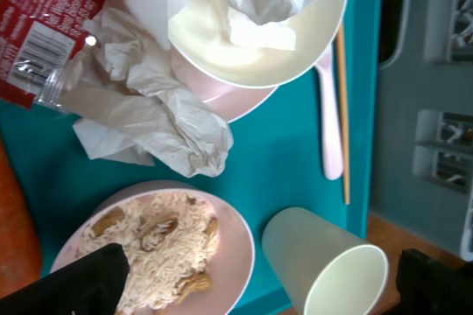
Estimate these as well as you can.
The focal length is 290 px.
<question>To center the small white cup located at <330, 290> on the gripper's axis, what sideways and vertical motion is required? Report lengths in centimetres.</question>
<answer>The in-plane displacement from the gripper axis to the small white cup located at <330, 290> amounts to 5.5 cm right and 12.2 cm down.</answer>
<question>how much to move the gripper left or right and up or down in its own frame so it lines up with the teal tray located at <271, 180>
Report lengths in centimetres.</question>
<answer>The sideways and vertical offset from the gripper's axis to the teal tray located at <271, 180> is 0.8 cm right and 5.3 cm down.</answer>
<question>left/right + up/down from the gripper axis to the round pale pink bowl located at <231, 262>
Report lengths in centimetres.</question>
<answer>Move the gripper 2.3 cm left and 9.3 cm down.</answer>
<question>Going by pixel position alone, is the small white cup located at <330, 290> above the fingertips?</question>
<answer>No.</answer>
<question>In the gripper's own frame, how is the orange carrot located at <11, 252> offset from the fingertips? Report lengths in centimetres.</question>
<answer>The fingertips will meet the orange carrot located at <11, 252> after a gripper-frame move of 13.3 cm left, 3.9 cm down and 4.2 cm forward.</answer>
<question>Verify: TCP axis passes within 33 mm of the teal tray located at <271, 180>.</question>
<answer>no</answer>
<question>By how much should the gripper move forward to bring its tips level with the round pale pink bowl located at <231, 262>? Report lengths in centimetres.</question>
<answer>That'd be 8.7 cm.</answer>
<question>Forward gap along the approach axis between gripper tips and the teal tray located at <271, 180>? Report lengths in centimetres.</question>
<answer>Roughly 14.2 cm ahead of the tips.</answer>
